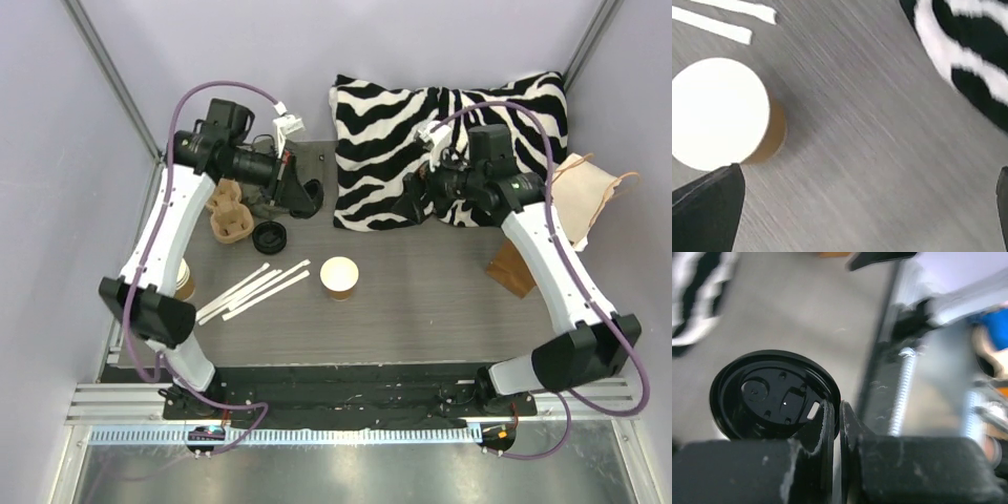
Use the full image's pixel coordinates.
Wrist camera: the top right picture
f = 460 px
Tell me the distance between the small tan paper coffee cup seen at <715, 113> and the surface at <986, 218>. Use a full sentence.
Measured point to point, the small tan paper coffee cup seen at <715, 113> and the surface at <986, 218> are 24.7 cm apart.
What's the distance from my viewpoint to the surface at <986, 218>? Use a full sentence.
The distance from the camera to the surface at <986, 218> is 39.6 cm.
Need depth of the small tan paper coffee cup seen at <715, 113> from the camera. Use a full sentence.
From where the picture was taken, the small tan paper coffee cup seen at <715, 113> is about 35.9 cm away.
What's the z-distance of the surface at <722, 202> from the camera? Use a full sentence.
In camera coordinates, the surface at <722, 202> has a depth of 13.7 cm.
